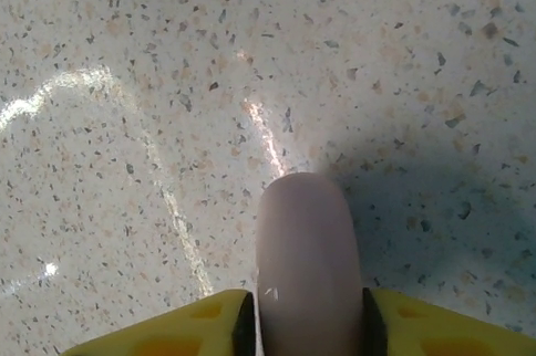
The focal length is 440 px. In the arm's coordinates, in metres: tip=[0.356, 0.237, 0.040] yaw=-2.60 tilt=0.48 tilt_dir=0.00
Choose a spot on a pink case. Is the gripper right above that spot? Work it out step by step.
Pink case: pixel (306, 257)
Going straight down, the gripper lands at: (308, 311)
Gap right in the picture ~ 0.003 m
Gap up in the picture ~ 0.016 m
Picture right, in the arm's axes = (cos(yaw), sin(yaw)) = (cos(-2.60), sin(-2.60)) = (-0.857, -0.516)
Picture up, in the arm's axes = (-sin(yaw), cos(yaw)) = (0.516, -0.857)
Move = gap right * picture right + gap up * picture up = 0.003 * (-0.857, -0.516) + 0.016 * (0.516, -0.857) = (0.006, -0.015) m
Goal = tip + move = (0.356, 0.237) + (0.006, -0.015) = (0.362, 0.222) m
Length of the move = sqrt(0.006**2 + (-0.015)**2) = 0.016 m
Lined up (within 0.02 m)? 0.016 < 0.02, so yes
